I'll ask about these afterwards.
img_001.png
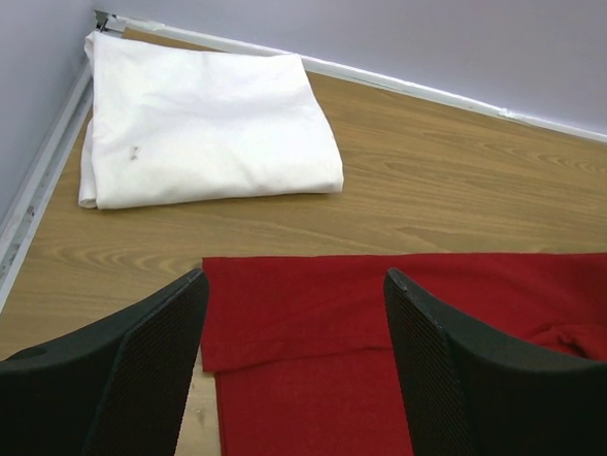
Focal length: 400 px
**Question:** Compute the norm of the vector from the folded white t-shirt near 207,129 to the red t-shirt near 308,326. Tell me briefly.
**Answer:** Estimated: 0.223 m.

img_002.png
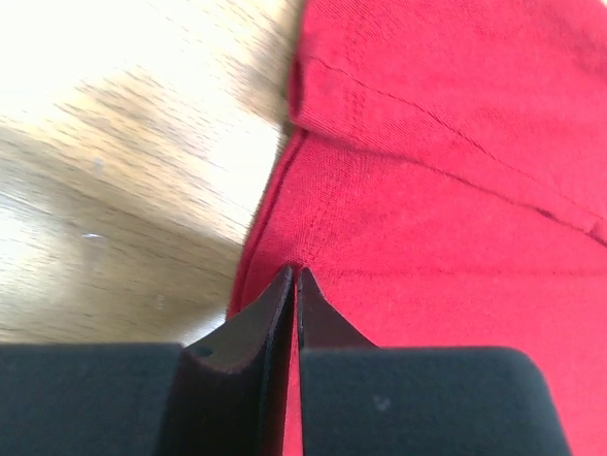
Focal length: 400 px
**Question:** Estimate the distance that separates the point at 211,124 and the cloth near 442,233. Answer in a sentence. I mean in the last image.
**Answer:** It's about 0.117 m.

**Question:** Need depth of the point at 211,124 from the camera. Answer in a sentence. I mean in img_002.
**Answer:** The camera is 0.128 m from the point at 211,124.

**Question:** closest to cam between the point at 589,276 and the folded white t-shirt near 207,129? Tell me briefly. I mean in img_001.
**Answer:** Looks like the folded white t-shirt near 207,129.

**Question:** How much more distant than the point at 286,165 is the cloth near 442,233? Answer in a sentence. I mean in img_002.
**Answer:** The cloth near 442,233 is 0.042 m farther back.

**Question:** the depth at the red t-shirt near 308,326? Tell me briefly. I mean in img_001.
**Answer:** 0.378 m.

